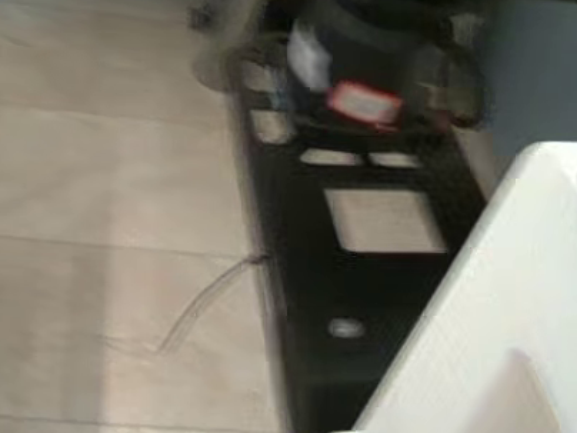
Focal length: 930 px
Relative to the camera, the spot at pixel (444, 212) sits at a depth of 574 mm.
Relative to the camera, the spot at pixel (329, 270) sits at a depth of 531 mm.
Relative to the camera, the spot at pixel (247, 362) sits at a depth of 1525 mm.
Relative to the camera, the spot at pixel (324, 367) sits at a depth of 489 mm.
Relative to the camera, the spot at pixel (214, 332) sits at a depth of 1548 mm.
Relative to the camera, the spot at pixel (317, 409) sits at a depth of 476 mm.
